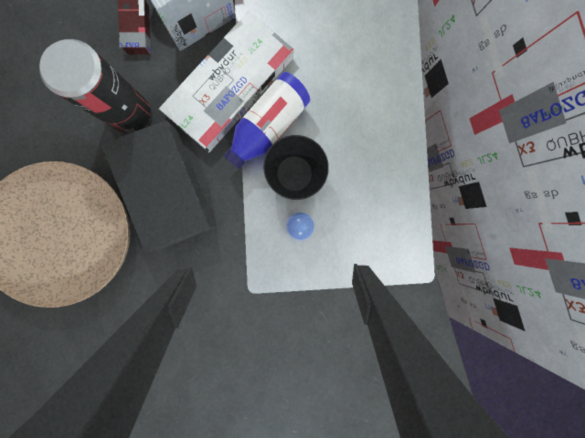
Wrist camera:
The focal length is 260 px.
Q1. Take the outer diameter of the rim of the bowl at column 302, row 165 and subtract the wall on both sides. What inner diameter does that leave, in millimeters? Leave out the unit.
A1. 90

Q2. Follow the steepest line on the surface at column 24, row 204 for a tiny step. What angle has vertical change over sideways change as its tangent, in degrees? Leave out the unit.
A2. 17

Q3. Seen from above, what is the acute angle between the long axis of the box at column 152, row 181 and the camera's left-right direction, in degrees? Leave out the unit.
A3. 68

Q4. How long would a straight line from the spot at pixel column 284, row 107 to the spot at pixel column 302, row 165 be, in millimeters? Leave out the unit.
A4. 91

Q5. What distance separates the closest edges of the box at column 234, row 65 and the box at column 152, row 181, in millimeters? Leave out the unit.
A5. 6

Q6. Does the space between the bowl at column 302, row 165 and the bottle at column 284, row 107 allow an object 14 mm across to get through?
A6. no

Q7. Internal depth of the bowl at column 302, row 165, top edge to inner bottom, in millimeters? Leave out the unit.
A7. 44

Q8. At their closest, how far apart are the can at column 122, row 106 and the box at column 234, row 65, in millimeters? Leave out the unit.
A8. 21

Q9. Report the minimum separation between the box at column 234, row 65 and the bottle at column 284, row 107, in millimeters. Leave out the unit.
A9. 15

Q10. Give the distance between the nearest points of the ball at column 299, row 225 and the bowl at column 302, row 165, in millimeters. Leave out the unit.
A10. 22

